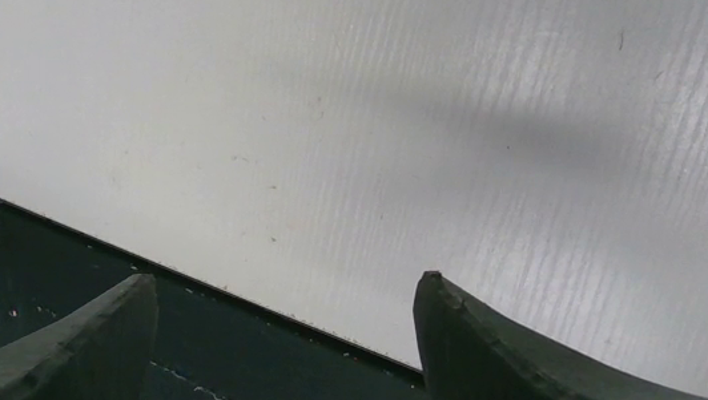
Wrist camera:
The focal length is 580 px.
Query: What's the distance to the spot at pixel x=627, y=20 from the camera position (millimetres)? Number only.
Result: 229
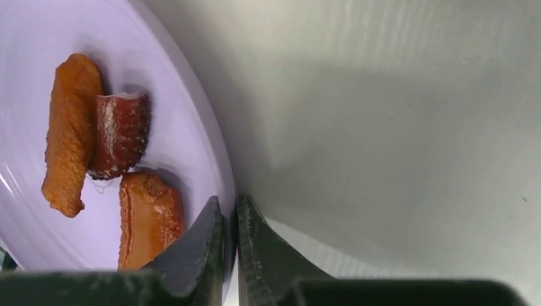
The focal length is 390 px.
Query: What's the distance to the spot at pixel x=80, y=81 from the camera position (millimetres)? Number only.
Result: 149
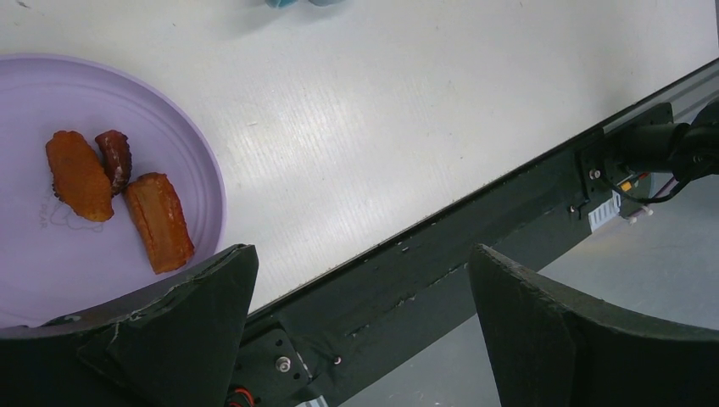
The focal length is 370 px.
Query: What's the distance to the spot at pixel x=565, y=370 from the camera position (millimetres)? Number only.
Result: 77
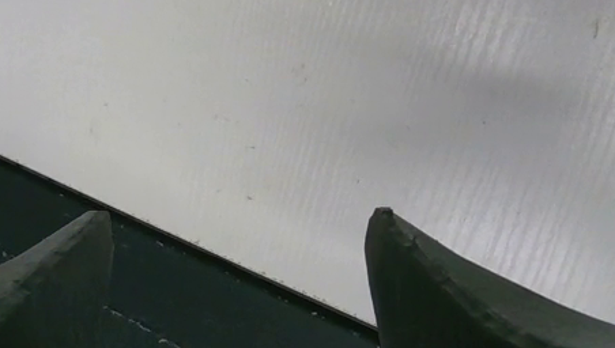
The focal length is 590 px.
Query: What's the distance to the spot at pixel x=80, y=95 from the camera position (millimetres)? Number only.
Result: 359
